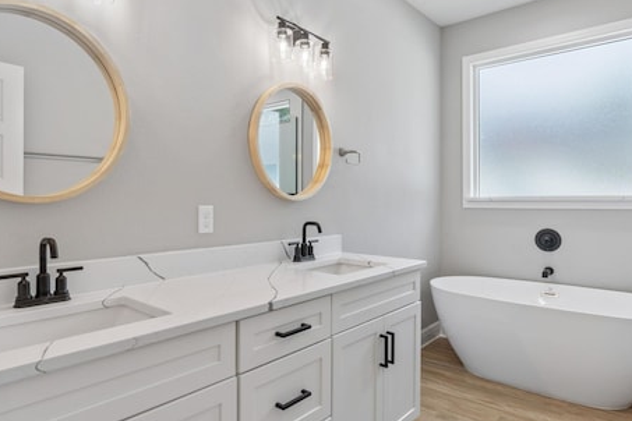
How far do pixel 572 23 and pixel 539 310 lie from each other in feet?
6.93

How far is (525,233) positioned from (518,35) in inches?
61.3

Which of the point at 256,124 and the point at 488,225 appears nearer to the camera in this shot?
the point at 256,124

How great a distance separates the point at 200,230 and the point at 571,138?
114 inches

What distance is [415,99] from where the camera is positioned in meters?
3.31

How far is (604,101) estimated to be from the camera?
3.09m

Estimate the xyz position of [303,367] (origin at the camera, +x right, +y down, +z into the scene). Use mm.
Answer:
(-46, 529, 1429)

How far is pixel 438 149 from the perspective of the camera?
3.70m

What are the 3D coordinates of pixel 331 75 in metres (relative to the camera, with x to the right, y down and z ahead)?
(0.08, -0.77, 2.36)

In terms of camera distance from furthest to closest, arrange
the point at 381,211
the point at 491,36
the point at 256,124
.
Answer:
the point at 491,36
the point at 381,211
the point at 256,124

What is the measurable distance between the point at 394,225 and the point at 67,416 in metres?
2.46

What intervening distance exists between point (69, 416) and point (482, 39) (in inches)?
147

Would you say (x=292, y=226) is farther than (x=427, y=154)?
No

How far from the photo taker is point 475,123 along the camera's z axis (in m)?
3.63

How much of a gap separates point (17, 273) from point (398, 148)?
8.19 ft

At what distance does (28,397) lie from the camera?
0.78 meters

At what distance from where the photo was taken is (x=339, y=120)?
2499mm

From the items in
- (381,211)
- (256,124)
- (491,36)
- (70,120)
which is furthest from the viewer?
(491,36)

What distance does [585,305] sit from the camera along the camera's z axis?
2.99 meters

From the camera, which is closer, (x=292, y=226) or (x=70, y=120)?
(x=70, y=120)

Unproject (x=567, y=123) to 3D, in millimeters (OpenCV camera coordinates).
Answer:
(1890, -664, 3249)

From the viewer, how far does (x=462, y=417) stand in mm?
2362

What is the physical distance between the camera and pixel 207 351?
111 cm
